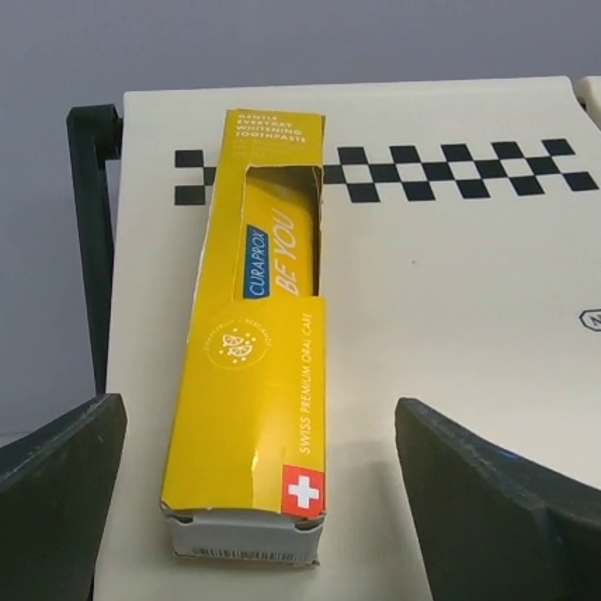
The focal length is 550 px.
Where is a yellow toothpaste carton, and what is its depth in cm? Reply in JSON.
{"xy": [243, 490], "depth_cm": 11.3}
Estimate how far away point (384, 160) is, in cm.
24.6
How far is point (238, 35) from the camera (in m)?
0.324
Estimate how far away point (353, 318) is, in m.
0.193
